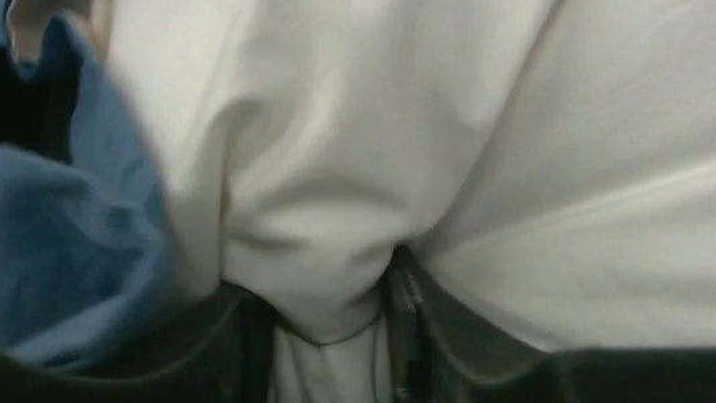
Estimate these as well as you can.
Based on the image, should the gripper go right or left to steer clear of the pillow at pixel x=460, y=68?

left

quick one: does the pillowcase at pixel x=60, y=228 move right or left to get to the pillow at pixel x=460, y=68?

right

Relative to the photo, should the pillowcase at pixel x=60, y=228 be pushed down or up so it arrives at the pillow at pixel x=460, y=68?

up

